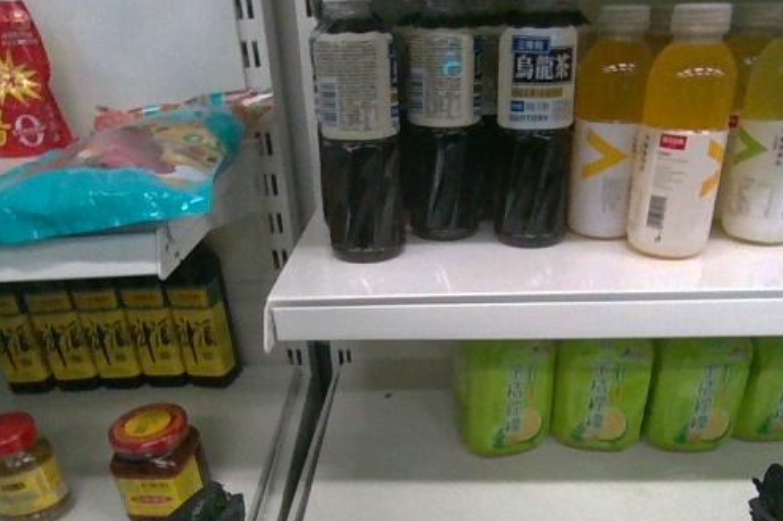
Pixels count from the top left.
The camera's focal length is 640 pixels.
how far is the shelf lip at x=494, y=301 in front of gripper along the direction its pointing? 35.6 cm
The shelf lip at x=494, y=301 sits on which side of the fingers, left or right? right
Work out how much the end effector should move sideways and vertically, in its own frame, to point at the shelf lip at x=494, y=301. 4.0 cm to the right, then 14.0 cm down
